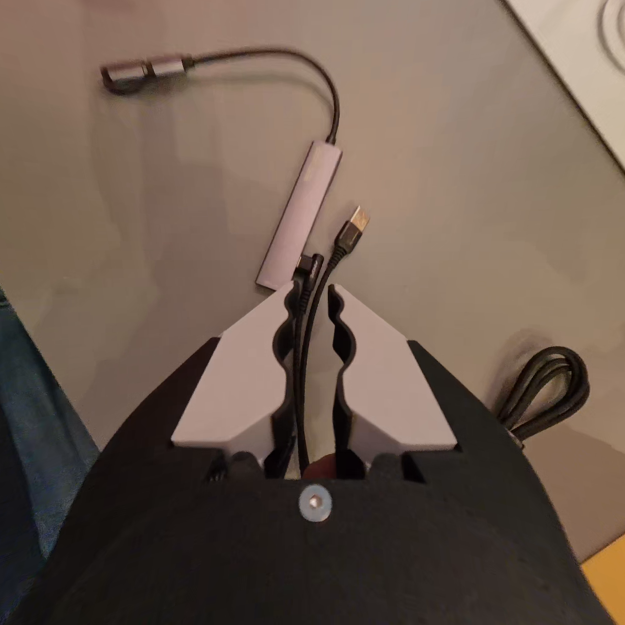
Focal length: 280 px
- Find the depth of point (x=1, y=544). Report lengths in inches. Answer in a sentence.
- In camera coordinates, point (x=1, y=544) has a depth of 7 inches.
- What's the straight distance from point (x=116, y=48) over to point (x=179, y=91)? Report lengths in inches. Answer in a sentence.
- Point (x=116, y=48) and point (x=179, y=91) are 2 inches apart.
- i need the depth for point (x=116, y=48)
Report lengths in inches. Answer in a sentence.
- The distance from the camera to point (x=116, y=48) is 7 inches.
- please estimate depth for point (x=590, y=207)
Report lengths in inches. Answer in a sentence.
- The distance from the camera to point (x=590, y=207) comes out to 8 inches.
- I want to know how far point (x=391, y=104) is from the camera. Report lengths in inches. Answer in a sentence.
- The estimated depth of point (x=391, y=104) from the camera is 8 inches.
- How much distance lies between point (x=190, y=236) and point (x=391, y=104), point to point? Report lengths in inches. Answer in a sentence.
- Taking depth into account, point (x=190, y=236) and point (x=391, y=104) are 7 inches apart.
